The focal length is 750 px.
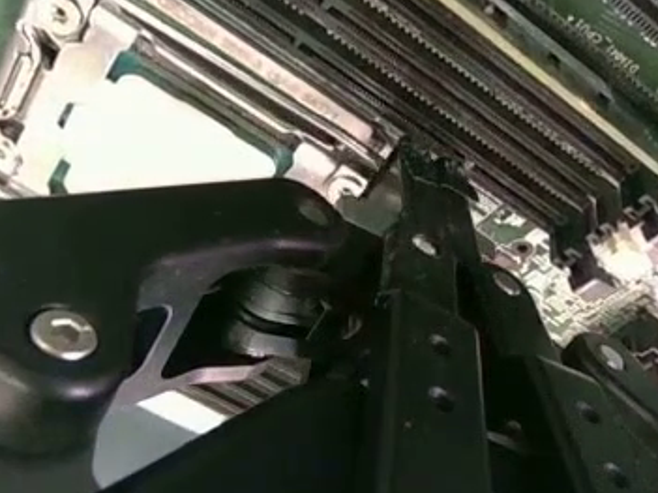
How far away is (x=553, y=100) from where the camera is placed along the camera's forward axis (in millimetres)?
146

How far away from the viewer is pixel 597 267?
0.506 ft

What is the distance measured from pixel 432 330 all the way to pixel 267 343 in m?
0.030

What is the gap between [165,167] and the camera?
169 millimetres

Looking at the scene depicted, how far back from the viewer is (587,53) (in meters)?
0.140

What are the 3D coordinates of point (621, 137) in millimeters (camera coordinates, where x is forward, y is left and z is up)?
(140, -56, 21)

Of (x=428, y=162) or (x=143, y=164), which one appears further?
(x=143, y=164)

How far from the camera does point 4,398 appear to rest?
0.222 feet

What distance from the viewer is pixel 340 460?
77 millimetres

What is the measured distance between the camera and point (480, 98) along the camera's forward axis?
5.81 inches

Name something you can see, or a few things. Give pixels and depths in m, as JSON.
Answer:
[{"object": "cpu cover", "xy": [149, 17], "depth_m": 0.148}]

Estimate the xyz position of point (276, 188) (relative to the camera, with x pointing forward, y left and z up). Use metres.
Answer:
(0.112, 0.008, 0.009)

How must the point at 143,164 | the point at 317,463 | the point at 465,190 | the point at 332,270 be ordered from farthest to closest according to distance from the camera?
the point at 143,164 → the point at 465,190 → the point at 332,270 → the point at 317,463

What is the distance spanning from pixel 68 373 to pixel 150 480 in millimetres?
12

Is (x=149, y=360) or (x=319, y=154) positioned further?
(x=319, y=154)

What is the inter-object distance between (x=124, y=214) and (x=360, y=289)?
0.124 ft

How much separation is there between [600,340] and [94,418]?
3.15 inches

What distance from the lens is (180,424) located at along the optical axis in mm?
245
